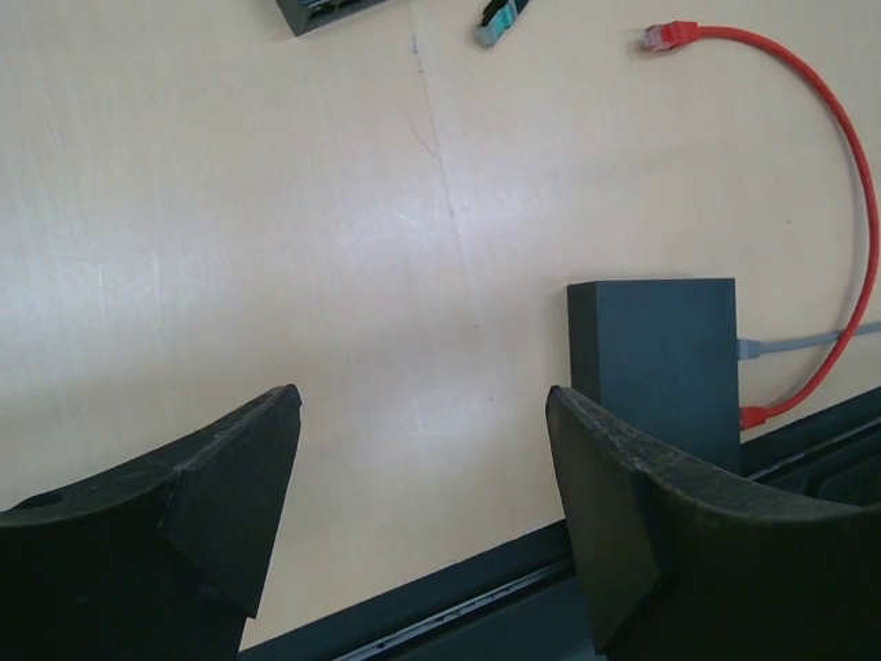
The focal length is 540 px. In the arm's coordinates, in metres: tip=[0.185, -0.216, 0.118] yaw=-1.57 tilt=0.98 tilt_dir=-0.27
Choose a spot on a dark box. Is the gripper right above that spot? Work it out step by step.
Dark box: at (654, 358)
Where the gripper would land: (347, 381)
Gap right in the image ≈ 0.159 m
Gap up in the image ≈ 0.009 m
Image right, in the arm's axes = (cos(yaw), sin(yaw)) = (cos(-1.57), sin(-1.57)) = (0.001, -1.000)
Image up, in the arm's axes = (-sin(yaw), cos(yaw)) = (1.000, 0.001)
Move = gap right × image right + gap up × image up = 0.159 × (0.001, -1.000) + 0.009 × (1.000, 0.001) = (0.009, -0.159) m
Goal = tip + move = (0.185, -0.216) + (0.009, -0.159) = (0.194, -0.375) m
Length of the move = √(0.009² + (-0.159)²) = 0.159 m
Lined up (within 0.02 m)? 0.159 ≥ 0.02, so no
